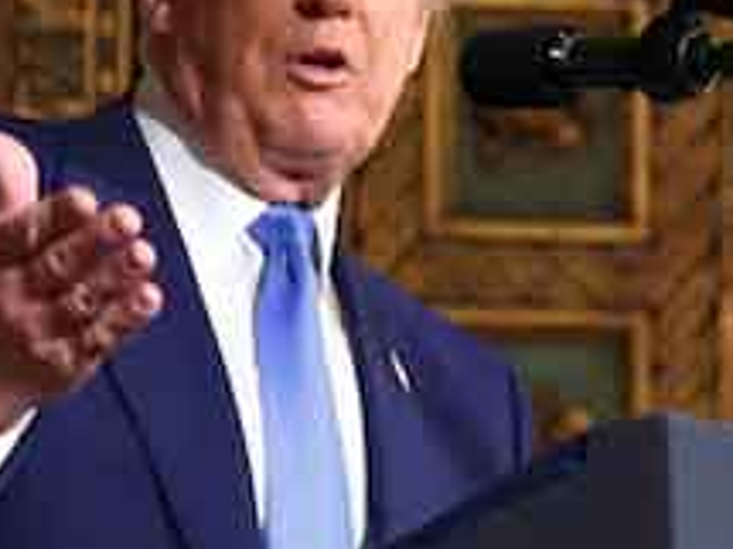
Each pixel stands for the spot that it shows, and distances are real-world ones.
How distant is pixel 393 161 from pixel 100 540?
648cm

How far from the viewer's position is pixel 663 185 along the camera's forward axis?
1240 centimetres

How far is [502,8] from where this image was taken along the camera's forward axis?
12448mm

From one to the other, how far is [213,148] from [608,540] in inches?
89.2

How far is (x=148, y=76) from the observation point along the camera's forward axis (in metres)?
6.93

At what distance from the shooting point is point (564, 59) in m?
5.96

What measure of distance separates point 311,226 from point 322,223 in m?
0.04

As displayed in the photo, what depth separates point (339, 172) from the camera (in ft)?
22.1

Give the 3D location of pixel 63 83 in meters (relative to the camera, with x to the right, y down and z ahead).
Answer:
(-0.38, -0.24, 11.46)

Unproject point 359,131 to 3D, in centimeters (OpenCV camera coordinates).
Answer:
(-1, -11, 670)

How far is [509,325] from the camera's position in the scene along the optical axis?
12.3 metres

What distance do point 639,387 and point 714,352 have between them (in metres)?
0.12

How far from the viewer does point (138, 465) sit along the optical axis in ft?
19.7

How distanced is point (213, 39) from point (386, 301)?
9.9 inches

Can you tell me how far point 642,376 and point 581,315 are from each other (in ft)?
0.39

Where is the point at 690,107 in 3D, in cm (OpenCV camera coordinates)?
(45, -23, 1249)

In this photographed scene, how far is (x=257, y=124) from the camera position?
670 centimetres

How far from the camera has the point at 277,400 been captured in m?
6.34
